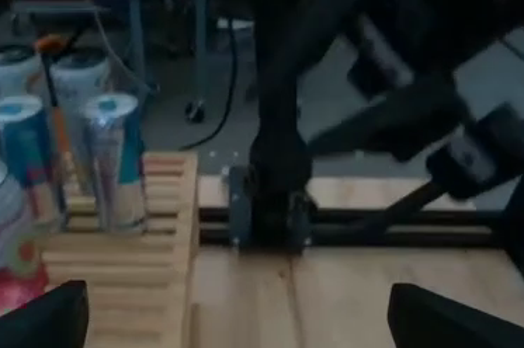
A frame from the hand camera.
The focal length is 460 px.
Q1. If this photo were placed immediately to the right of another photo, would the blue can at column 14, row 114 be closer to the join than to this photo's outer edge?
A1. Yes

Q2. Which way do you tap the Spindrift can at column 111, row 110, right or left in this view, to open the gap between it and the blue can at column 14, row 114?
A2. Right

Q3. If the wrist camera rolled 180 degrees about its lens axis, on which side of the Spindrift can at column 111, row 110 would the white can at column 14, row 68 appear, right or left?
A3. Right

Q4. To bring the white can at column 14, row 68 and the gripper together by moving only the gripper, which way should it go in the camera view: left or right?
A4. Left

